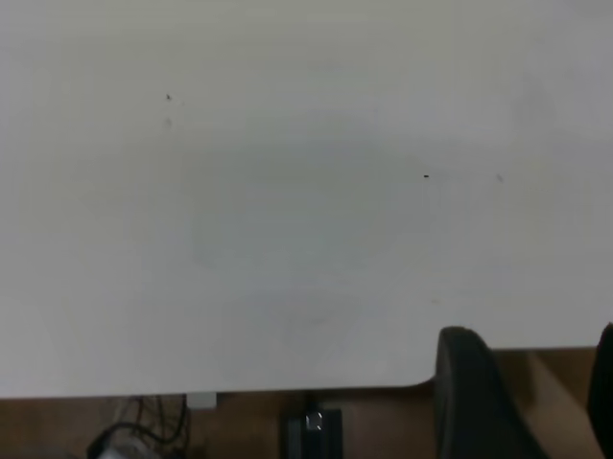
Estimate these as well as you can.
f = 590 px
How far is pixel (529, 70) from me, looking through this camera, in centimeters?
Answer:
48.9 cm
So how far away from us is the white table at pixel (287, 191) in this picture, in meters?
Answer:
0.457 m
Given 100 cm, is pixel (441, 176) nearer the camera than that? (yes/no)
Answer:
Yes
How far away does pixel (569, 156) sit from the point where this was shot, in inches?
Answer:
18.5 in
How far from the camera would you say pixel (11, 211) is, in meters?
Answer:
0.450 m
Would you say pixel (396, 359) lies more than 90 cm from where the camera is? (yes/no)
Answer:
No
